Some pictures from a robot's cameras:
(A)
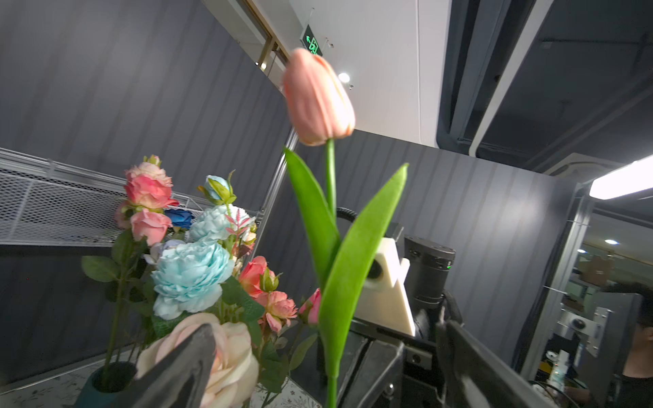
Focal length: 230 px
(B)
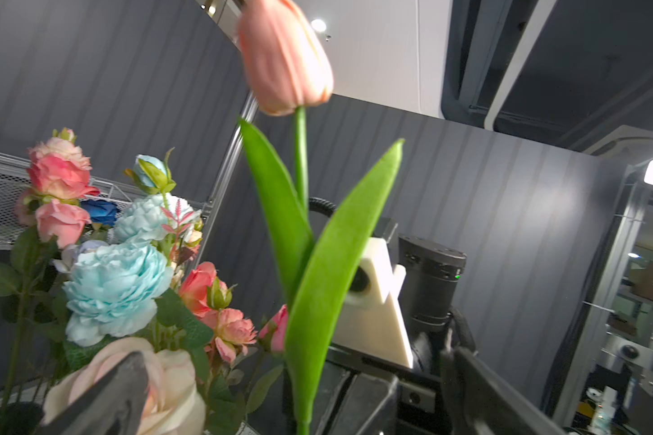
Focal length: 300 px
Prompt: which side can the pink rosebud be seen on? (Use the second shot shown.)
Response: left

